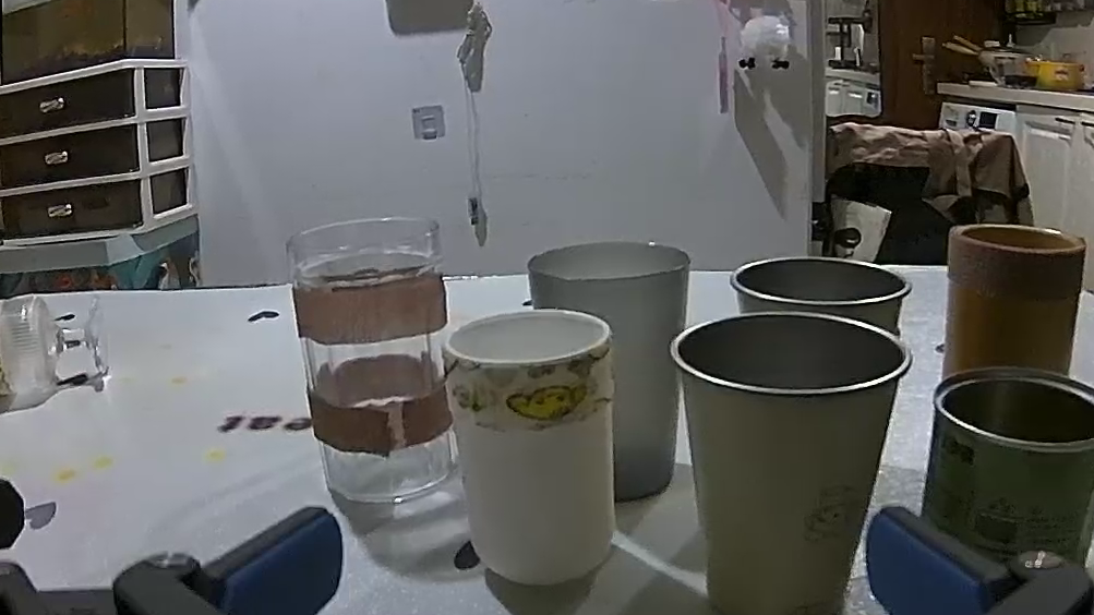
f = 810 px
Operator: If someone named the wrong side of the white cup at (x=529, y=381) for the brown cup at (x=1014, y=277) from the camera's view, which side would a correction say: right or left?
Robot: right
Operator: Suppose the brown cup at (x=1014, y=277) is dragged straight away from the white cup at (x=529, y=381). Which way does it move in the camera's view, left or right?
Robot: right
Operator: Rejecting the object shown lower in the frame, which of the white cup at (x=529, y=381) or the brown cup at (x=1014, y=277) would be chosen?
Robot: the brown cup
